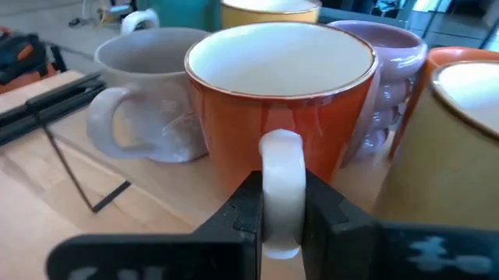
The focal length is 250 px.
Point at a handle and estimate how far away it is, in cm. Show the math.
Position in the image: (281, 145)
Endpoints: (281, 129), (286, 258)
Apparent span = sqrt((286 - 281)**2 + (258 - 129)**2) = 129 px
Actual span ~ 4.8 cm
Distance from the camera = focal length * actual span / apparent span = 250 * 4.8 / 129 = 9.3 cm
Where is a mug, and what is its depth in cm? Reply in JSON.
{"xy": [139, 58], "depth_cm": 22.7}
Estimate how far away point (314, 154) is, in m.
0.129
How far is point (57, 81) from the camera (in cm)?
63.0
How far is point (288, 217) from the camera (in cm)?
8.1
